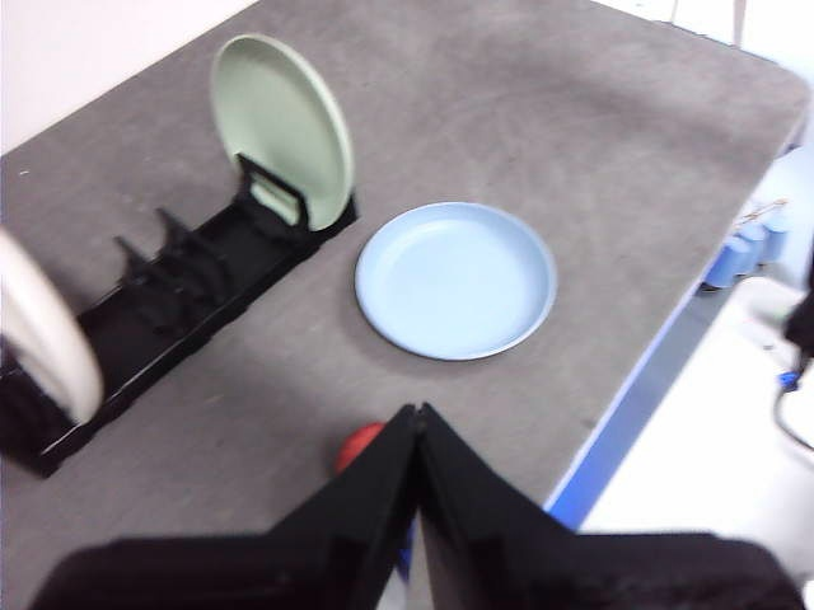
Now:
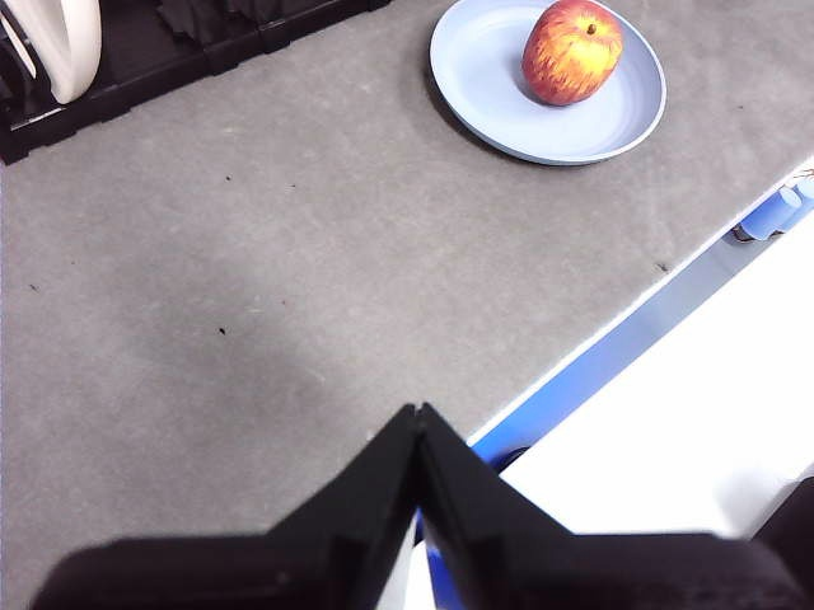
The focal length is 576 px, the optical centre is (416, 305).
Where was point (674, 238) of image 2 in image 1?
[593, 393]
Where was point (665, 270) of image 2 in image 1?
[591, 426]
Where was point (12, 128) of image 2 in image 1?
[43, 452]
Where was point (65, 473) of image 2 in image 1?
out of view
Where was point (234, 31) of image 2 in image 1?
[203, 315]
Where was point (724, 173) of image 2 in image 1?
[622, 322]
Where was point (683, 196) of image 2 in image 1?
[592, 353]
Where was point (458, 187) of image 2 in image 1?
[406, 396]
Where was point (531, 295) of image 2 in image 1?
hidden
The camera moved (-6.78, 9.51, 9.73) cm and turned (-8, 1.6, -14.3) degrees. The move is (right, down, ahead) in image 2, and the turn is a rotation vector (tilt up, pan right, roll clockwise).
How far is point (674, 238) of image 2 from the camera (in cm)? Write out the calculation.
In image 1: (593, 393)
Lens distortion: small
Corrected for the turn = (593, 393) rotated by (8, -1.6, 14.3) degrees = (556, 350)
Disparity in x = 556 - 674 = -118 px
Pixels from centre = 556 - 416 = 140 px
Depth = (focal length * move right - pixels from centre * move ahead) / disparity = (576 * (-6.78) - 140 * 9.73) / (-118) = (-3905.28 - 1362.2) / (-118) = -5267.48 / (-118) = 44.6 cm
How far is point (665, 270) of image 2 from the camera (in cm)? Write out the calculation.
In image 1: (591, 426)
Lens distortion: small
Corrected for the turn = (591, 426) rotated by (8, -1.6, 14.3) degrees = (545, 380)
Disparity in x = 545 - 665 = -120 px
Pixels from centre = 545 - 416 = 129 px
Depth = (focal length * move right - pixels from centre * move ahead) / disparity = (576 * (-6.78) - 129 * 9.73) / (-120) = (-3905.28 - 1255.17) / (-120) = -5160.45 / (-120) = 43.0 cm
